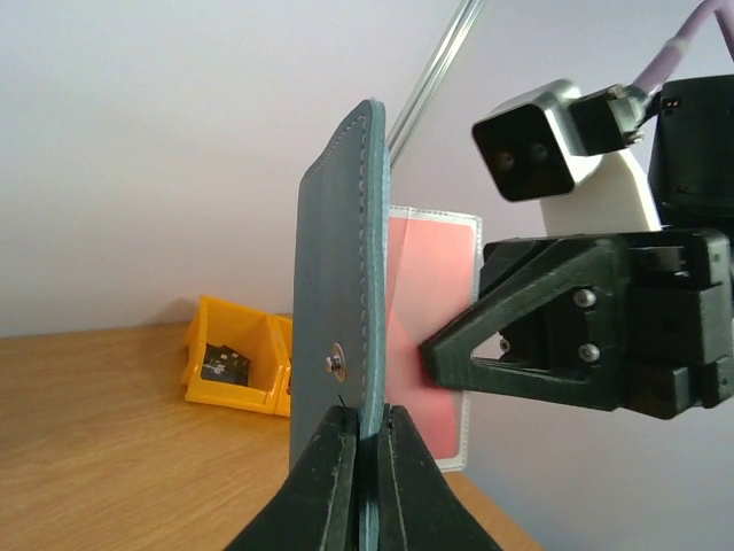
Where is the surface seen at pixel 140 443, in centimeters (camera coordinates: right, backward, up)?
(-25.0, -49.9, -19.2)

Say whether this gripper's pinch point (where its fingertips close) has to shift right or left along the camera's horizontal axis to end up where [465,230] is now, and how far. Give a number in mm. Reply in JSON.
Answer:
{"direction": "right", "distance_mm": 36}

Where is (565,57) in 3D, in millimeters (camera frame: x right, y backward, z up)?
(333, -732, 352)

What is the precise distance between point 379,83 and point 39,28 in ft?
1.632

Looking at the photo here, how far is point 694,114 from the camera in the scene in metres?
0.206

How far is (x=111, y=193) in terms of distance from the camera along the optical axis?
532 millimetres

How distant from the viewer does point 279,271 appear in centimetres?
86.5

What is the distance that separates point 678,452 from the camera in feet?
2.120

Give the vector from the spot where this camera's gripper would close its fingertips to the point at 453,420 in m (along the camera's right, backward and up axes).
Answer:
(0.032, -0.067, -0.020)

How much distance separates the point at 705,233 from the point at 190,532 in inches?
19.22

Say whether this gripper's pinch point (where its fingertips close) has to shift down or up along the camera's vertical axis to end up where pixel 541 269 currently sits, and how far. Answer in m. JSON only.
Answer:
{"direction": "up", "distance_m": 0.035}

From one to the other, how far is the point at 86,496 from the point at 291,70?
555 millimetres

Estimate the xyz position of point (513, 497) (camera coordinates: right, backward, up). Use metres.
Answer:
(0.256, -0.762, -0.385)

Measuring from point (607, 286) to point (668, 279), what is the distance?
0.88 inches

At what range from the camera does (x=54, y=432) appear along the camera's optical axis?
46.0 cm

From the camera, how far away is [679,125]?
211mm

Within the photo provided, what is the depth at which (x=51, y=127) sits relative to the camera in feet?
1.464

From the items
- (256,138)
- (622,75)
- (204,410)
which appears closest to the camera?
(204,410)

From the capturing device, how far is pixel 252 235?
754 mm

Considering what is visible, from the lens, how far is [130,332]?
654mm

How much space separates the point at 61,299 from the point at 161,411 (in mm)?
191

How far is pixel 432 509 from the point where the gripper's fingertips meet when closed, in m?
0.039

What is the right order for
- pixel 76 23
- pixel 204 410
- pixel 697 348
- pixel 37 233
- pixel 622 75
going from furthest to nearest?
pixel 622 75
pixel 204 410
pixel 37 233
pixel 76 23
pixel 697 348

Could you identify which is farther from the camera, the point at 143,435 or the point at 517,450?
the point at 517,450

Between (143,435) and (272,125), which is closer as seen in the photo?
(143,435)

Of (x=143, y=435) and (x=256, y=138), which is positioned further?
(x=256, y=138)

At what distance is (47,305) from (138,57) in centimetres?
32.1
